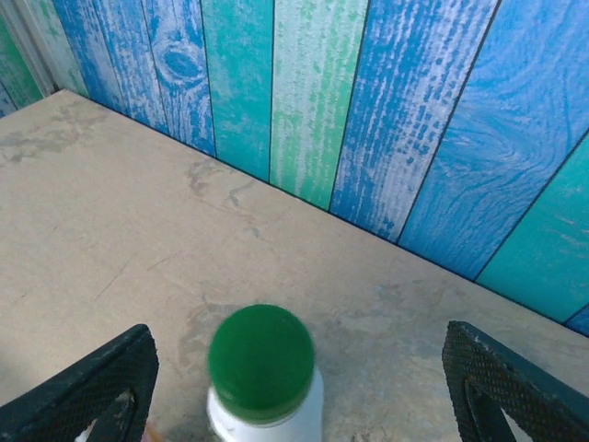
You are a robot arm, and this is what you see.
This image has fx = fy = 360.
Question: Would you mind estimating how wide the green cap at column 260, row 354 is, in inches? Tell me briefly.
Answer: The width of the green cap at column 260, row 354 is 1.5 inches.

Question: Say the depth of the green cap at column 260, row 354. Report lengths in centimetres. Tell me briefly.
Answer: The camera is separated from the green cap at column 260, row 354 by 12.9 centimetres.

